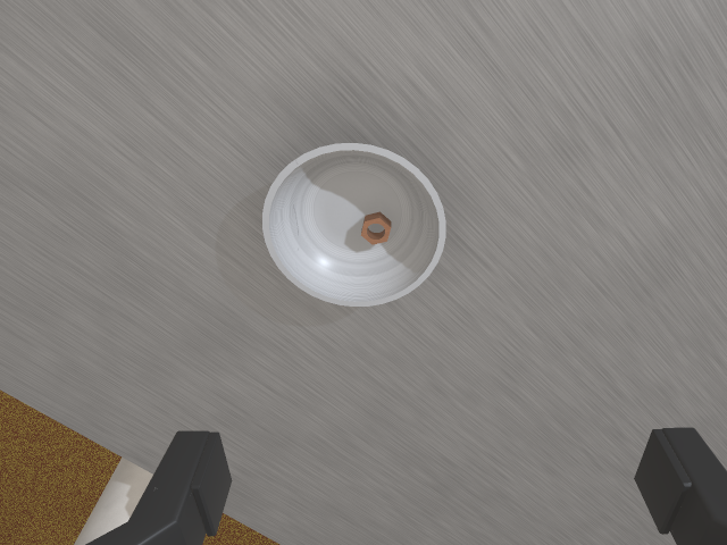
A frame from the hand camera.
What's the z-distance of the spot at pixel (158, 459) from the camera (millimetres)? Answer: Approximately 360 mm
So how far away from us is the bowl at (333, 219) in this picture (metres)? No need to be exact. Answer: Approximately 0.25 m
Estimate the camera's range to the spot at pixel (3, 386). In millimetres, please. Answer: Approximately 331 mm
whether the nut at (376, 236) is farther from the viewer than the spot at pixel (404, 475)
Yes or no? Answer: No
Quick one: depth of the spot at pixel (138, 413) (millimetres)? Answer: Approximately 337 mm
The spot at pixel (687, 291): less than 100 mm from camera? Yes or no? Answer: No
